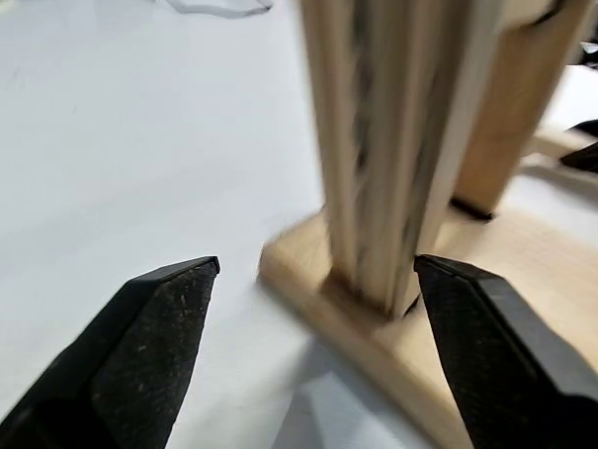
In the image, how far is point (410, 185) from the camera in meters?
0.08

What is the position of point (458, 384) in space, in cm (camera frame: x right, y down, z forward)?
(3.8, 3.8, 6.8)

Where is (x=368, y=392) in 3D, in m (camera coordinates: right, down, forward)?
(0.028, 0.067, 0.115)

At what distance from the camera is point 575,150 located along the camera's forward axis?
24.8cm

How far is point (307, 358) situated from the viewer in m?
0.12

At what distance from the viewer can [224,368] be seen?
0.383 ft

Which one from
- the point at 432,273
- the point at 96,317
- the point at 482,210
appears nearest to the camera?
the point at 96,317

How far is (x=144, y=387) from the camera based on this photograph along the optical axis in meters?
0.06

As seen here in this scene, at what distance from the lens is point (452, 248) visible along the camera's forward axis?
0.16 metres

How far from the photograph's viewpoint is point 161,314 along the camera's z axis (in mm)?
67

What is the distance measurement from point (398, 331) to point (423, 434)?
37 mm

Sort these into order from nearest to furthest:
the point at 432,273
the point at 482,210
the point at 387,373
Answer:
the point at 432,273 → the point at 387,373 → the point at 482,210

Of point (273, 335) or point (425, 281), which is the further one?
point (273, 335)

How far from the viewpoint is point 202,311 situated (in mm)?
88

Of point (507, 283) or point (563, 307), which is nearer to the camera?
point (507, 283)

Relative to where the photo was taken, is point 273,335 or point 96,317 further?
point 273,335

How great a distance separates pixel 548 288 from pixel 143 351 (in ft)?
0.57

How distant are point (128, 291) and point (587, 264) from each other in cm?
21.2

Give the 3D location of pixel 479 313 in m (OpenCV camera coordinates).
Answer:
(0.038, 0.019, 0.061)

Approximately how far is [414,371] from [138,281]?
9.8cm

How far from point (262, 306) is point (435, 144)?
10.3 centimetres

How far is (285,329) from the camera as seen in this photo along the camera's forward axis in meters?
0.13
